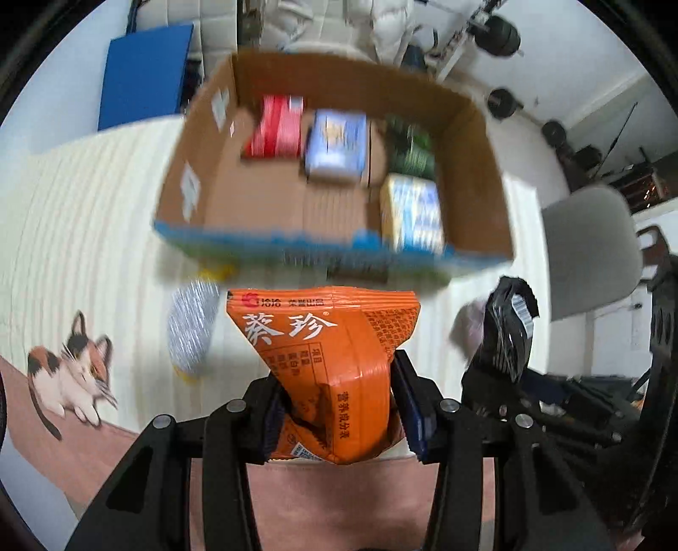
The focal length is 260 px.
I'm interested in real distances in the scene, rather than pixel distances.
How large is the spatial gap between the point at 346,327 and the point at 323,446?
0.044m

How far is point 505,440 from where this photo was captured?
55 millimetres

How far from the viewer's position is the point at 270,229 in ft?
0.858

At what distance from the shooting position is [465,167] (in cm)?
27.5

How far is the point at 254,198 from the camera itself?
264 mm

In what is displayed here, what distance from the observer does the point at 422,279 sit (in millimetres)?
294

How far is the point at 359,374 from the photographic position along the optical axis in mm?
77

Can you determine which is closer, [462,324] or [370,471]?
[370,471]

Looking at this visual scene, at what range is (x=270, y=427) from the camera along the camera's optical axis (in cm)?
7.0

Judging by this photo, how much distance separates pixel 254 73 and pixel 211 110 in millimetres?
81

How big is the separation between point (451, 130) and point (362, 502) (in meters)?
0.502

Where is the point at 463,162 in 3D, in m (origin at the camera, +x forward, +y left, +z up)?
(0.277, -0.156, 0.153)

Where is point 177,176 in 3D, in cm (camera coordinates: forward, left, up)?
(19.2, 14.9, 9.9)

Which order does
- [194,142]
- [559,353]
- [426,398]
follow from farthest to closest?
[559,353]
[194,142]
[426,398]

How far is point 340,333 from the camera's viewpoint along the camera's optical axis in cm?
8.3

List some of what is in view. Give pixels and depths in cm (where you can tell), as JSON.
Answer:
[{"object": "orange snack bag", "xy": [331, 339], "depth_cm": 8.1}, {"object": "silver sponge", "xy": [191, 326], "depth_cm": 23.6}, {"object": "open cardboard box", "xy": [479, 140], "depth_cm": 24.8}, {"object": "grey chair", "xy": [589, 250]}]

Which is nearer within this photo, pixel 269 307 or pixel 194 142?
pixel 269 307

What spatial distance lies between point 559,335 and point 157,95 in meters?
2.166
